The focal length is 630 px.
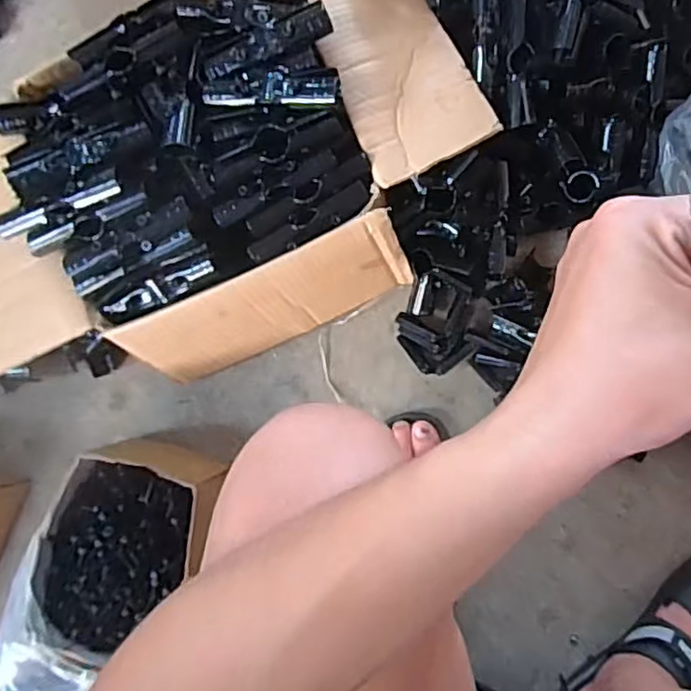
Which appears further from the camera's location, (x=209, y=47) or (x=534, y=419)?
(x=209, y=47)

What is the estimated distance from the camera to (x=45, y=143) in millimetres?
642

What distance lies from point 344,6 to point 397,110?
5.03 inches

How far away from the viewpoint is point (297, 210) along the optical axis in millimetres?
617

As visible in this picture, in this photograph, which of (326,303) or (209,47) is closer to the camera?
(209,47)

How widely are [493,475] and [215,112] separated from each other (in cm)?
50.6

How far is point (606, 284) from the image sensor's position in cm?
21.3

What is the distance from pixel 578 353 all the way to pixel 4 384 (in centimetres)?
78.0

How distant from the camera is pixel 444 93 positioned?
2.011 ft

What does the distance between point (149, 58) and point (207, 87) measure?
70 mm

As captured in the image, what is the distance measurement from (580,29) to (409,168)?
0.21 metres

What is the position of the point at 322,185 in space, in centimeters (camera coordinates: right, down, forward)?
(-1.9, -15.9, 60.8)

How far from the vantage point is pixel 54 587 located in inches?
28.40

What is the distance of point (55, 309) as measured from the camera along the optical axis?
0.67 m

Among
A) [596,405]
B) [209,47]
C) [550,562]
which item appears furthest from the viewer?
[550,562]

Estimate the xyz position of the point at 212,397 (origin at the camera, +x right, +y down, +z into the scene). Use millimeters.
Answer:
(-148, 54, 780)

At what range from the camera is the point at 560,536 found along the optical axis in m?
0.69

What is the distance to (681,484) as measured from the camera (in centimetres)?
66.6

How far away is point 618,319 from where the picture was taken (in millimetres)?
207

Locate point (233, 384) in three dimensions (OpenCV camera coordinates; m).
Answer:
(-0.124, 0.038, 0.778)

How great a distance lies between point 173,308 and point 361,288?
0.20m

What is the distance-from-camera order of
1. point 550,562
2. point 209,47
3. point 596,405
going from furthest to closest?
point 550,562
point 209,47
point 596,405

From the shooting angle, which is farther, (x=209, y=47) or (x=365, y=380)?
(x=365, y=380)
